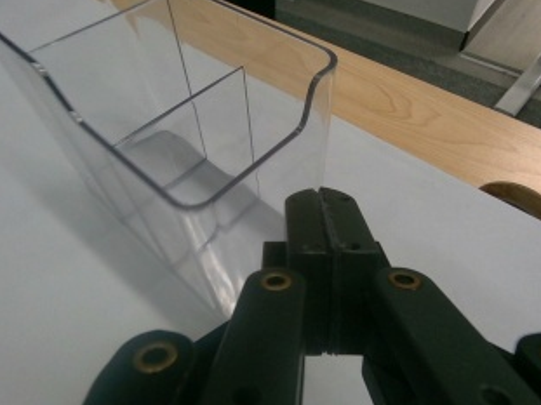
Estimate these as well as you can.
**Question:** If I'm looking through this camera, how far away is the surface at (2, 346)? Give it in inches. Answer in a sentence.
**Answer:** In this image, the depth of the surface at (2, 346) is roughly 6.3 in.

**Question:** If I'm looking through this camera, how far away is the surface at (420, 53)? Give it in inches. Answer in a sentence.
**Answer:** In this image, the depth of the surface at (420, 53) is roughly 55.7 in.

**Question:** If I'm looking through this camera, how far away is the surface at (66, 280)? Give it in inches. Answer in a sentence.
**Answer:** In this image, the depth of the surface at (66, 280) is roughly 7.0 in.

**Question:** If I'm looking through this camera, how far away is the surface at (507, 339)? Give it in inches. Answer in a sentence.
**Answer:** In this image, the depth of the surface at (507, 339) is roughly 6.0 in.

**Question:** If I'm looking through this camera, how far away is the surface at (444, 223)? Give it in inches. Answer in a sentence.
**Answer:** In this image, the depth of the surface at (444, 223) is roughly 7.4 in.

**Question:** If I'm looking through this camera, how far away is the surface at (534, 112)? Give it in inches. Answer in a sentence.
**Answer:** In this image, the depth of the surface at (534, 112) is roughly 46.8 in.

**Question:** If I'm looking through this camera, how far away is the surface at (164, 284)? Give it in inches. Answer in a sentence.
**Answer:** The picture puts the surface at (164, 284) at a depth of 6.9 in.

